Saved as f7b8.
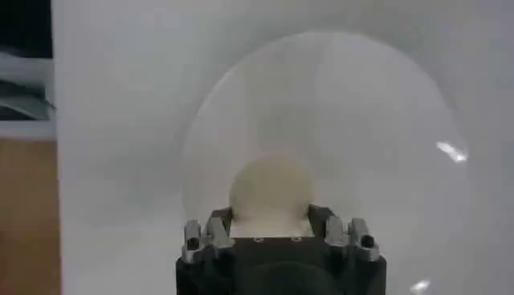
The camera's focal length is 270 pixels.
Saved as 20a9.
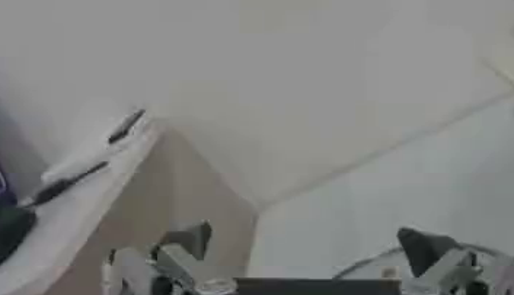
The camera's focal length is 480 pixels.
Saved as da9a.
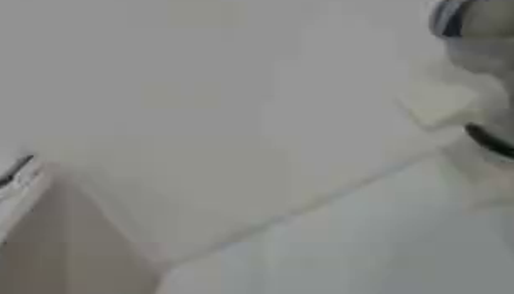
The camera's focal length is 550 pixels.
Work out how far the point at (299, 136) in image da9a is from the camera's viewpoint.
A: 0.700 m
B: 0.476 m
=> A
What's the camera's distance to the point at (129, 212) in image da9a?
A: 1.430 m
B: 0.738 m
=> B
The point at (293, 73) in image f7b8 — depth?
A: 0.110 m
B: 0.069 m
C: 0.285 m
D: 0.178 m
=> C
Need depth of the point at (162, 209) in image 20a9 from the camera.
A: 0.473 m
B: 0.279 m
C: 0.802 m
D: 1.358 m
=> C
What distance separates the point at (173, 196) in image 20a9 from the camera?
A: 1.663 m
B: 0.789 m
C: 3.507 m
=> B
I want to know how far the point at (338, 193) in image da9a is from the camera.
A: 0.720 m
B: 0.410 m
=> A
